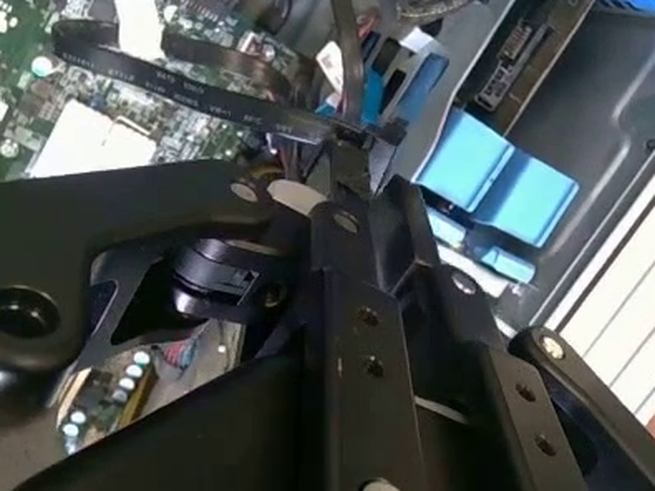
The surface at 426,110 is at a depth of 8.6 in.
The surface at 581,38 is at a depth of 11.0 in.
The surface at 625,262 is at a depth of 17.4 in.
The surface at 483,324 is at a depth of 4.4 in.
The surface at 423,380 is at a depth of 4.3 in.
The surface at 218,166 is at a depth of 4.5 in.
Along the camera's viewing axis, the surface at 385,241 is 5.5 in out.
